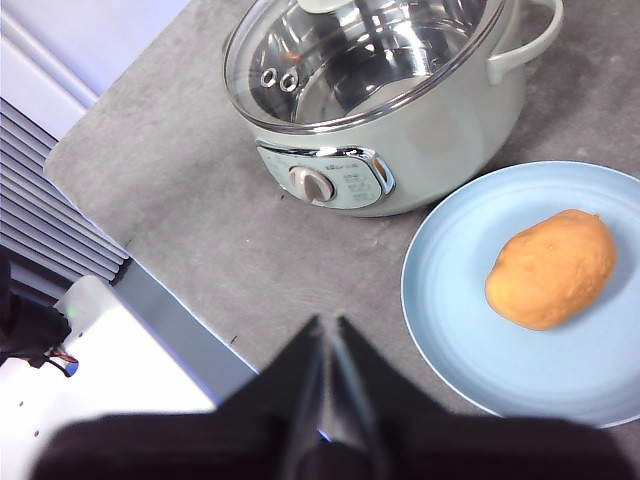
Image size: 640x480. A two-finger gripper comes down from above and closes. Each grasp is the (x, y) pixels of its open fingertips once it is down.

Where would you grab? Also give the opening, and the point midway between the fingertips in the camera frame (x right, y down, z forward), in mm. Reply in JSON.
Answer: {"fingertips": [[507, 237], [601, 317]], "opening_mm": 81, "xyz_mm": [153, 24, 311]}

